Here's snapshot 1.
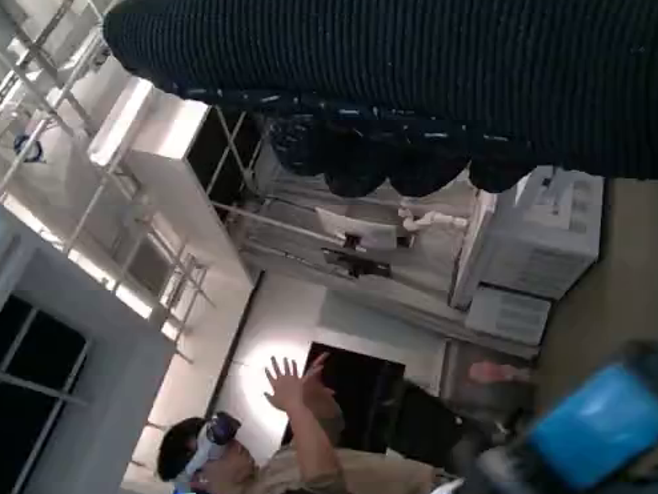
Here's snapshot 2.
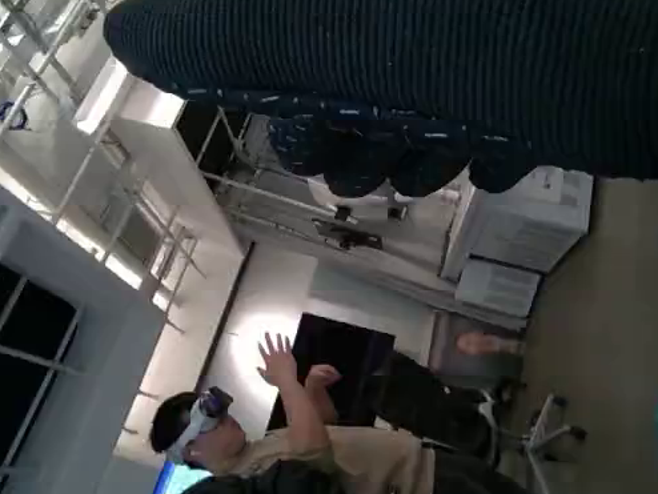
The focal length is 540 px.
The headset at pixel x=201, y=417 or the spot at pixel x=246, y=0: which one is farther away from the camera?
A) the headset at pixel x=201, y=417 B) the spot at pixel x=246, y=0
A
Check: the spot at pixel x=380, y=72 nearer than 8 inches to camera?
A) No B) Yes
B
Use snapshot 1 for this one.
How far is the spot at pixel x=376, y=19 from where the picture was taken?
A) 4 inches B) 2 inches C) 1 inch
A
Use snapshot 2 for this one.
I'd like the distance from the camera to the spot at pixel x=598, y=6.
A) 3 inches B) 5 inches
A
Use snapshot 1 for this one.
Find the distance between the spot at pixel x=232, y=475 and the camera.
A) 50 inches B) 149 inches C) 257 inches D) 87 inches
A
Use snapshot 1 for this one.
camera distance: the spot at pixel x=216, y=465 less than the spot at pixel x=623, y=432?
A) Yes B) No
B
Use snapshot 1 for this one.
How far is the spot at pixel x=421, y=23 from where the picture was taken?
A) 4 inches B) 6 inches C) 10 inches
A
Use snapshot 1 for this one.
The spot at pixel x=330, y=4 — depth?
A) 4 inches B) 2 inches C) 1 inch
A
